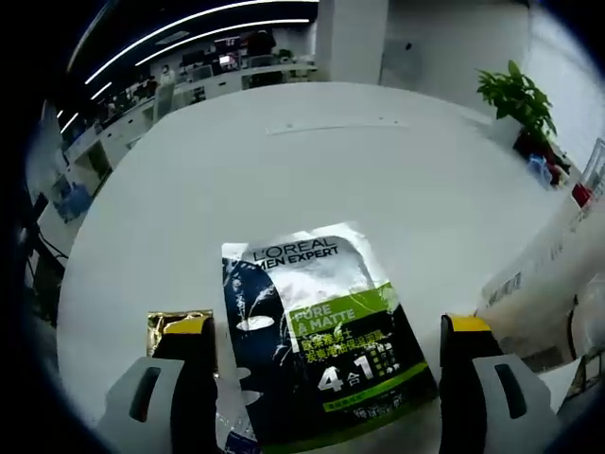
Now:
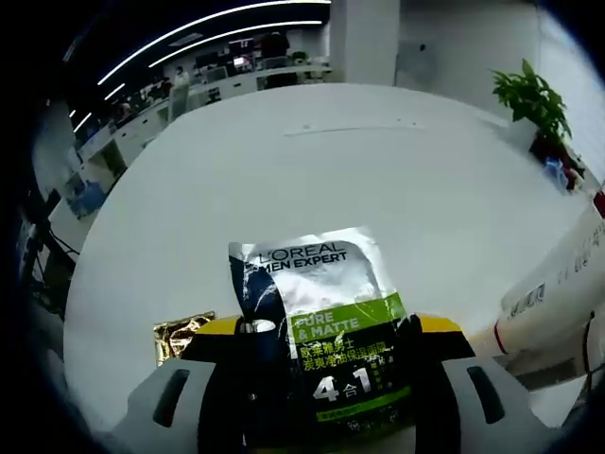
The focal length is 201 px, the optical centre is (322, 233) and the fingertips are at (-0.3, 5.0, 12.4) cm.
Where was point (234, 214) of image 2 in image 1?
[224, 213]
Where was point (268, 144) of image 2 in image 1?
[254, 142]
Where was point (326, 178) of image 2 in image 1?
[313, 175]
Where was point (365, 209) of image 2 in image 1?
[352, 207]
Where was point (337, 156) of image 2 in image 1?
[323, 154]
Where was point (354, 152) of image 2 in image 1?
[339, 150]
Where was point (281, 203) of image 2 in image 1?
[270, 201]
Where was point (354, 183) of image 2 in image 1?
[341, 179]
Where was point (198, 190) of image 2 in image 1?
[185, 190]
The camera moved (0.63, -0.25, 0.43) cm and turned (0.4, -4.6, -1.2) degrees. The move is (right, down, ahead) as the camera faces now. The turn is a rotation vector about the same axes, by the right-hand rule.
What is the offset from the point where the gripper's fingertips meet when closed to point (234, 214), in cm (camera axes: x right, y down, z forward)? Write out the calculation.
In image 1: (224, 213)
Lens distortion: too large to triangulate
Depth ≈ 18.7 cm
Right of the camera ≈ -8.7 cm
Down from the camera ≈ -1.9 cm
Offset = (right, down, depth) − fingertips = (-8.7, -1.9, 18.7) − (-0.3, 5.0, 12.4) = (-8.4, -6.9, 6.3) cm
If I closed now, would that point be between the fingertips? no
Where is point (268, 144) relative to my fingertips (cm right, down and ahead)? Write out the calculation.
In image 1: (254, 142)
Lens distortion: too large to triangulate
Depth ≈ 28.4 cm
Right of the camera ≈ -8.3 cm
Down from the camera ≈ -13.9 cm
Offset = (right, down, depth) − fingertips = (-8.3, -13.9, 28.4) − (-0.3, 5.0, 12.4) = (-8.0, -18.9, 16.0) cm
If I closed now, would that point be between the fingertips? no
